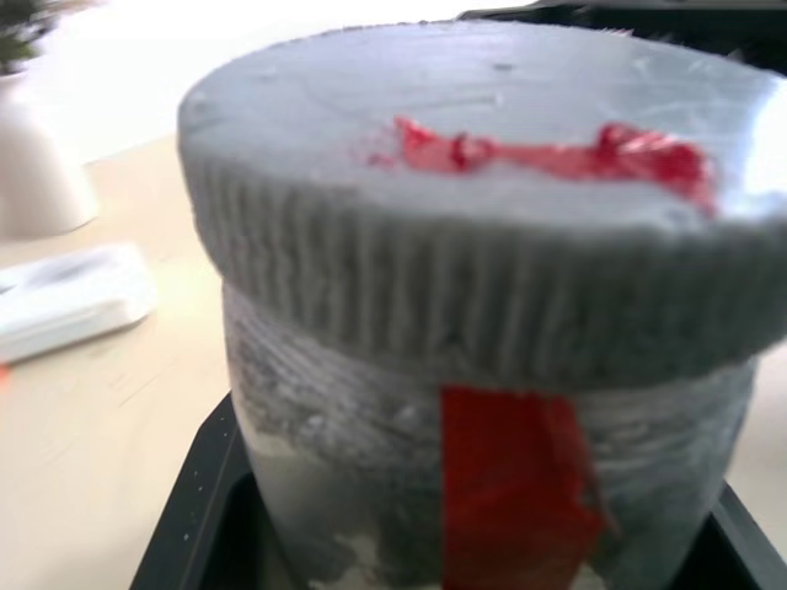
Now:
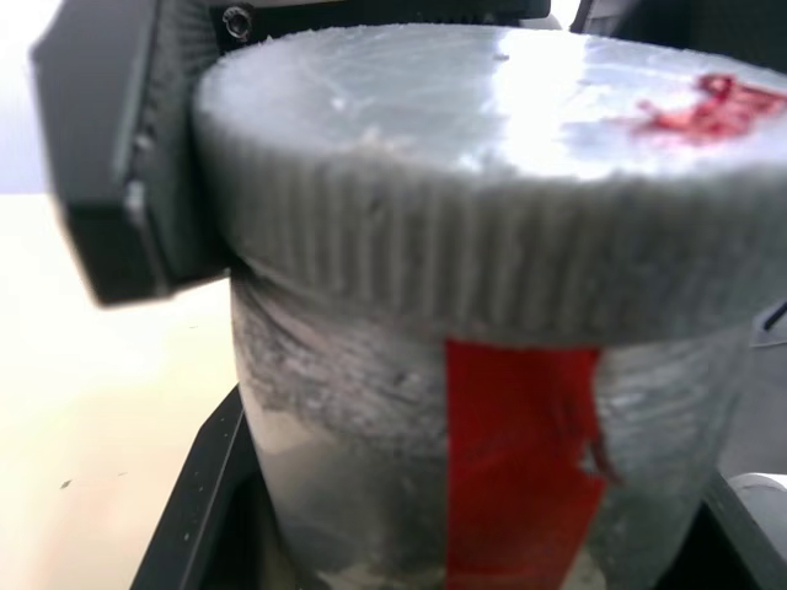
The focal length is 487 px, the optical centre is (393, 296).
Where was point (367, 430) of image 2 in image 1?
moved
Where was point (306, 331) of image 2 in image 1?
moved
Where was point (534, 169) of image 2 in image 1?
moved
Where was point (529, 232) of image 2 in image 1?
moved
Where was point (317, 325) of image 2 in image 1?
moved
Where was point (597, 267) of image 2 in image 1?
moved
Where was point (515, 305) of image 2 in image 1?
moved
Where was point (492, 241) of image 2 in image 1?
moved
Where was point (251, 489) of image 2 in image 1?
on the gripper
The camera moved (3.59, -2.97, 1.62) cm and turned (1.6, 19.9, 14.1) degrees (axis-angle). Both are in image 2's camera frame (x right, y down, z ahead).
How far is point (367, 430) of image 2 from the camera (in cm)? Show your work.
Same point in image 1: it moved, so can't triangulate
Depth by eye ≈ 5.3 cm
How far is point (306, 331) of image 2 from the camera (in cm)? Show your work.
Same point in image 1: it moved, so can't triangulate
Depth by eye ≈ 5.1 cm
